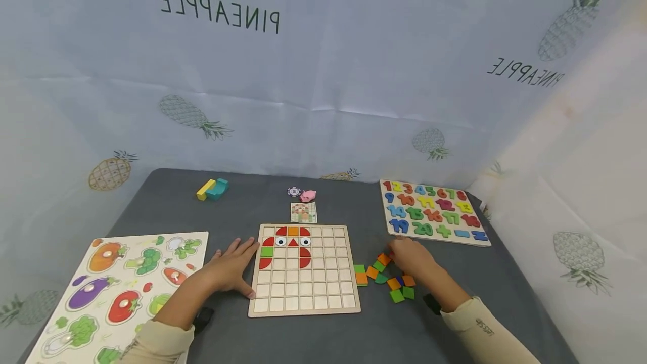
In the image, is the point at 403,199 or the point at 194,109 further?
the point at 403,199

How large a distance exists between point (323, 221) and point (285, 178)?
22.0 centimetres

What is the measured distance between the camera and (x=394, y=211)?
0.680m

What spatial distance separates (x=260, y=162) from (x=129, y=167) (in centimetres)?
34.7

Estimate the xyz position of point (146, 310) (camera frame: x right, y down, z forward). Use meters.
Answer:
(-0.323, 0.260, 0.424)

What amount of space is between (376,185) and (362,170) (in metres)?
0.084

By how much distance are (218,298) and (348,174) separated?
19.29 inches

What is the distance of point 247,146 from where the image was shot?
616 millimetres

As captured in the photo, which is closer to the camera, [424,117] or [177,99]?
[177,99]

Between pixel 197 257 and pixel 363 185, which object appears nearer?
pixel 197 257

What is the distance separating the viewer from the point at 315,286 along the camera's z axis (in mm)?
499

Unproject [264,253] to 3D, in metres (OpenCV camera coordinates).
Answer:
(-0.136, 0.182, 0.532)

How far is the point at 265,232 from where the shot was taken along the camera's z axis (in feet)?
1.875

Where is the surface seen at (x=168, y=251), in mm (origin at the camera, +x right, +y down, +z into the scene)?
(-334, 167, 501)

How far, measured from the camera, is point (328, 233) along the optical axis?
1.956ft

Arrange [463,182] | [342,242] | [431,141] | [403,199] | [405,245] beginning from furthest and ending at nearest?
[463,182] > [403,199] > [431,141] > [342,242] > [405,245]

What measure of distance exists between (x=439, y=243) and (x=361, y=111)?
1.479 ft

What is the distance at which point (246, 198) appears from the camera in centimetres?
64.8

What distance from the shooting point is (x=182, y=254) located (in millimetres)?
500

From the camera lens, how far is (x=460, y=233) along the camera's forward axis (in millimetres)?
660

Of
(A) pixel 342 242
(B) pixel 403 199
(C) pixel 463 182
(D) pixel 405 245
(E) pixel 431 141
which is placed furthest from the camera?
(C) pixel 463 182

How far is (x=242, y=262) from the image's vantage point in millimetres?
450

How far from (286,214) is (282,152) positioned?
18.9cm
